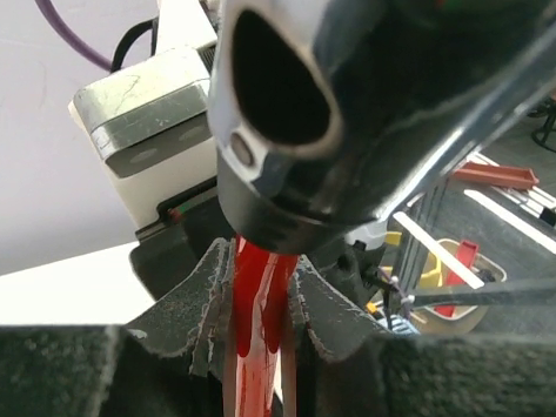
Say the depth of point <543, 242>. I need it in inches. 30.4in
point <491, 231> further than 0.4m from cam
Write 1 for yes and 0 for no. 1
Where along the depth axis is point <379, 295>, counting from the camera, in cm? 64.5cm
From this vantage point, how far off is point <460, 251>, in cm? 74.4cm
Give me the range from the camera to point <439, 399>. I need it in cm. 3.2cm
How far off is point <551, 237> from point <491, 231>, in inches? 3.9in
